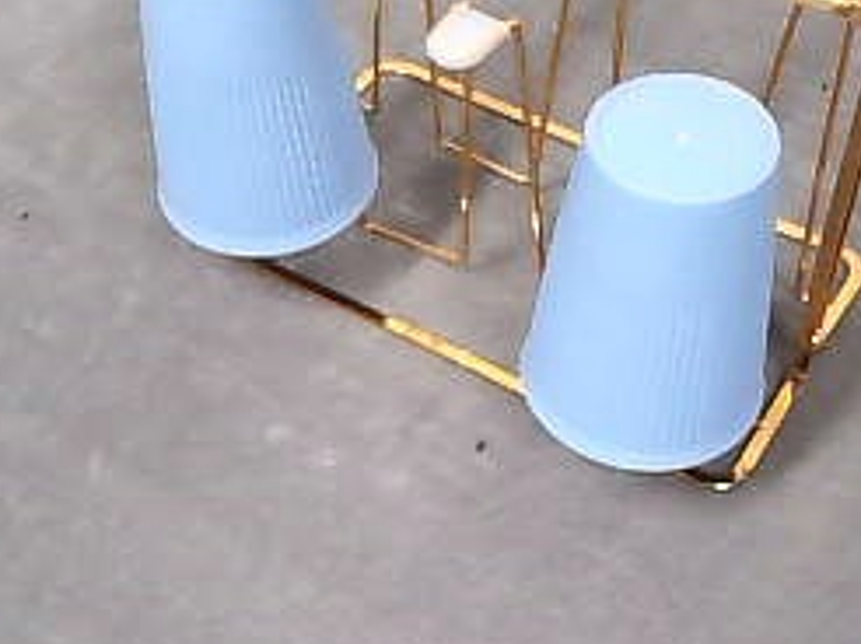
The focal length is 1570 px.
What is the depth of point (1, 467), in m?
0.563
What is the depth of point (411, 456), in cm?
56.3
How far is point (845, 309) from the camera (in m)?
0.598
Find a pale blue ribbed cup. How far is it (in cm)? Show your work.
Location: (264, 148)
Edge pixels: (149, 81), (348, 59)
Span in pixels = sqrt((348 - 149)**2 + (81 - 59)**2) = 200 px
True span ~ 6.6 cm
Distance from the camera = focal length * true span / span in pixels = 1570 * 6.6 / 200 = 51.8 cm
